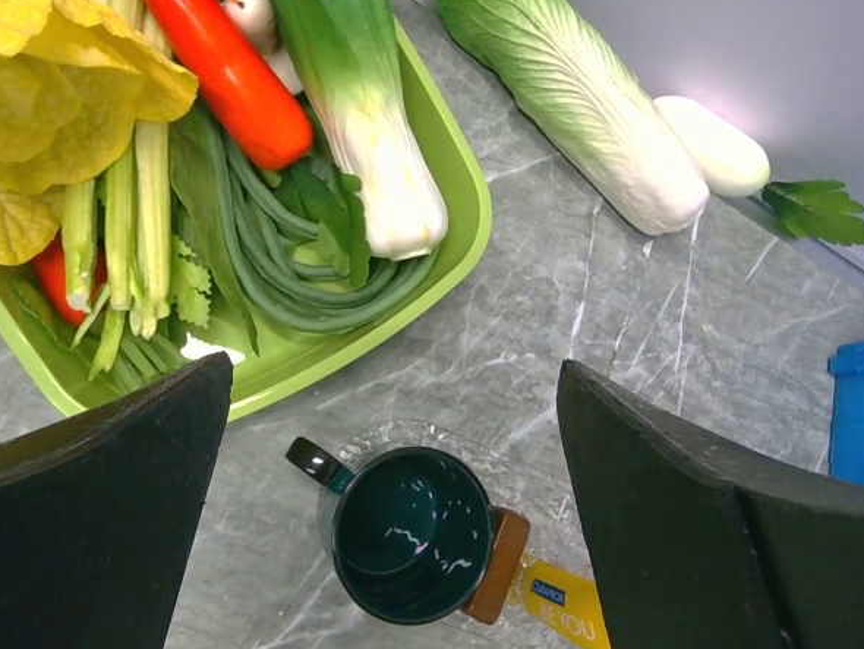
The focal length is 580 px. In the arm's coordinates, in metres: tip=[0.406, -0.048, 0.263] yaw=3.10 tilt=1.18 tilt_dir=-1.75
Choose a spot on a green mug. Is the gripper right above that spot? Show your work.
Green mug: at (412, 517)
Going straight down, the gripper lands at: (284, 427)
Error right in the picture ≈ 0.084 m
Error up in the picture ≈ -0.057 m
Picture right, in the arm's axes = (cos(yaw), sin(yaw)) = (cos(3.10), sin(3.10)) = (-0.999, 0.042)
Picture up, in the arm's axes = (-sin(yaw), cos(yaw)) = (-0.042, -0.999)
Move = error right × picture right + error up × picture up = 0.084 × (-0.999, 0.042) + (-0.057) × (-0.042, -0.999) = (-0.082, 0.060) m
Target = tip + move = (0.406, -0.048) + (-0.082, 0.060) = (0.324, 0.012) m
Distance to move = √((-0.082)² + 0.060²) = 0.102 m
Lined up (within 0.02 m)? 0.102 ≥ 0.02, so no
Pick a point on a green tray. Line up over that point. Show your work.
Green tray: at (252, 393)
Going straight down, the gripper lands at: (284, 427)
Error right in the picture ≈ -0.026 m
Error up in the picture ≈ 0.012 m
Picture right, in the arm's axes = (cos(yaw), sin(yaw)) = (cos(3.10), sin(3.10)) = (-0.999, 0.042)
Picture up, in the arm's axes = (-sin(yaw), cos(yaw)) = (-0.042, -0.999)
Move = error right × picture right + error up × picture up = -0.026 × (-0.999, 0.042) + 0.012 × (-0.042, -0.999) = (0.025, -0.013) m
Target = tip + move = (0.406, -0.048) + (0.025, -0.013) = (0.431, -0.061) m
Distance to move = √(0.025² + (-0.013)²) = 0.028 m
Lined up before moving (within 0.02 m)? 0.028 ≥ 0.02, so no
